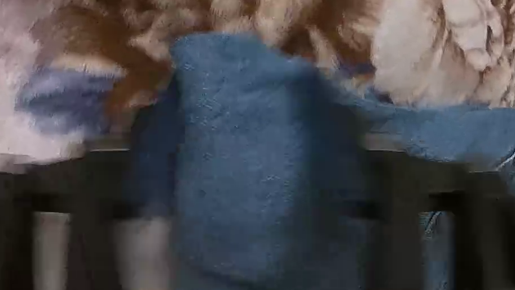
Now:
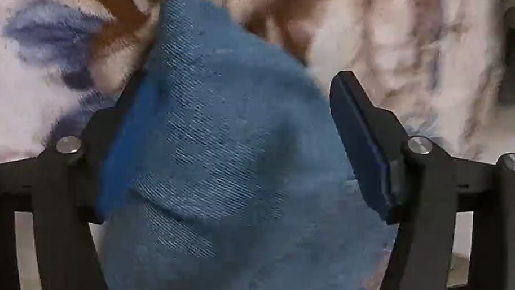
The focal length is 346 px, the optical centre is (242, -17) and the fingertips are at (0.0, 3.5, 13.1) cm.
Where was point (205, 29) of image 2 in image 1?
[224, 74]
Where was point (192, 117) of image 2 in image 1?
[224, 173]
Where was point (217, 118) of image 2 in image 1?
[254, 171]
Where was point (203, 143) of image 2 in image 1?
[243, 199]
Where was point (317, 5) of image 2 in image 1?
out of view
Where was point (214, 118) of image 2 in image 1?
[251, 170]
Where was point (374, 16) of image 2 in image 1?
out of view
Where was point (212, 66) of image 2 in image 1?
[239, 116]
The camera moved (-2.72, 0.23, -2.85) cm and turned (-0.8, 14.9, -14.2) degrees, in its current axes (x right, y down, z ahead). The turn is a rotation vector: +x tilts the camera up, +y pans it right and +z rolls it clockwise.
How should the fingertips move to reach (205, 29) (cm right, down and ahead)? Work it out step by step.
In image 1: (224, 74)
Lens distortion: small
Without the rotation = (224, 74) rotated by (0.8, -14.9, 14.2) degrees = (109, 55)
Parallax in x = 109 − 205 = -96 px
Pixels from centre = 109 − 242 = -133 px
Depth = (focal length × move right − pixels from centre × move ahead) ÷ parallax = (346 × (-2.72) − (-133) × (-2.85)) ÷ (-96) = (-941.12 − 379.05) ÷ (-96) = -1320.17 ÷ (-96) = 13.8 cm
Right of the camera = (x − centre x) × depth ÷ focal length = (205 − 242) × 13.8 ÷ 346 = -1.5 cm
Down from the camera = (y − centre y) × depth ÷ focal length = (29 − (-17)) × 13.8 ÷ 346 = 1.8 cm
Offset = (right, down, depth) − fingertips = (-1.5, 1.8, 13.8) − (0.0, 3.5, 13.1) = (-1.5, -1.7, 0.7) cm
Would closing now pinch that exact spot? maybe
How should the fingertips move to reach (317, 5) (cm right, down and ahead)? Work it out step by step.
In image 1: out of view, so can't triangulate
Depth by eye ≈ 18.7 cm
Right of the camera = (x − centre x) × depth ÷ focal length = (317 − 242) × 18.7 ÷ 346 = 4.1 cm
Down from the camera = (y − centre y) × depth ÷ focal length = (5 − (-17)) × 18.7 ÷ 346 = 1.2 cm
Offset = (right, down, depth) − fingertips = (4.1, 1.2, 18.7) − (0.0, 3.5, 13.1) = (4.1, -2.3, 5.6) cm
Would closing now pinch that exact spot? no
